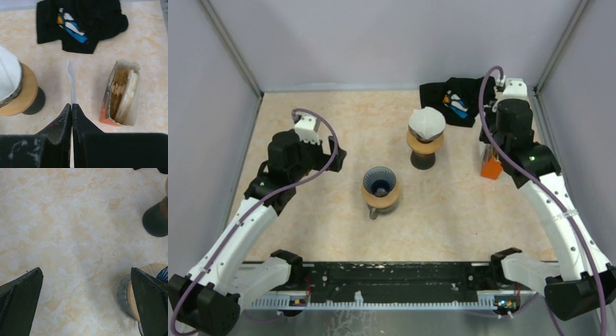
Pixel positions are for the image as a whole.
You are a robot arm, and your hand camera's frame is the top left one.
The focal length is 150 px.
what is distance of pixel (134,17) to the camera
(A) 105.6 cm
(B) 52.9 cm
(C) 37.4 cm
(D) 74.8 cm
B
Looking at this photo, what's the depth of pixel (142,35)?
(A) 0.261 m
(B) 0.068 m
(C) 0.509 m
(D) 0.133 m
C
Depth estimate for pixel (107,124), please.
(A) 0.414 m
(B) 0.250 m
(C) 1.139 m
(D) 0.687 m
A
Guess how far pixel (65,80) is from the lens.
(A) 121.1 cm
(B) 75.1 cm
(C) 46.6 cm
C
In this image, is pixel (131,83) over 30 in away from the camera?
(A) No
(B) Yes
A
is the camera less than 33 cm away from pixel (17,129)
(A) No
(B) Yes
A
